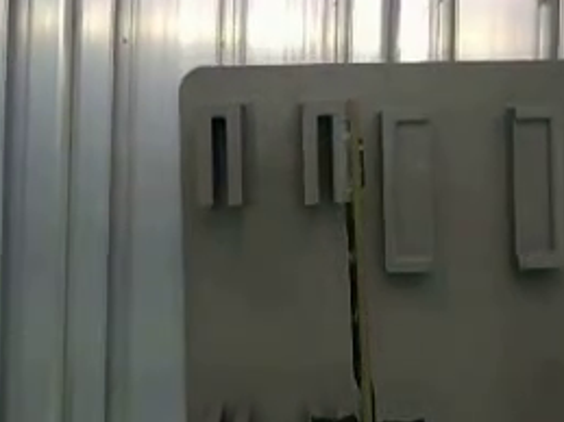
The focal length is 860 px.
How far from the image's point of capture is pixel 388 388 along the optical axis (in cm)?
32.1

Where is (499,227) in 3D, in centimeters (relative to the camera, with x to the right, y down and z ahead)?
(8.0, 0.6, 31.6)

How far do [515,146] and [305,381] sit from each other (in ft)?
0.38

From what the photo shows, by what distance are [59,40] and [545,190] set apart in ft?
0.62

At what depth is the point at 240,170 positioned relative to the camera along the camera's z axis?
29.5cm

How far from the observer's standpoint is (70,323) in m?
0.33

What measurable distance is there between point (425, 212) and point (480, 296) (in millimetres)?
39

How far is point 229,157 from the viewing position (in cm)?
29.5

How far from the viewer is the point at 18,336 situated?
0.33 meters

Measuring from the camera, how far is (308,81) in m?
0.31

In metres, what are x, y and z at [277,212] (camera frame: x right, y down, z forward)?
(-0.001, 0.000, 0.318)

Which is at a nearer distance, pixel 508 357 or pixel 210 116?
pixel 210 116

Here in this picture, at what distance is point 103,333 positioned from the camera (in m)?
0.33

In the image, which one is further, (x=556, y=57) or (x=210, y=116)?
(x=556, y=57)

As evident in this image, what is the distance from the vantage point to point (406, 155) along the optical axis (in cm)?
30.7

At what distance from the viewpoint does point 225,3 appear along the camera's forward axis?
324mm

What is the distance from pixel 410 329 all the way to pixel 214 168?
0.09m

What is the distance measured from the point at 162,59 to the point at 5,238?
0.09 m

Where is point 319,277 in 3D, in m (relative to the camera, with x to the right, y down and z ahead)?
(0.014, 0.024, 0.319)

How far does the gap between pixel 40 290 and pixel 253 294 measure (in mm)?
81
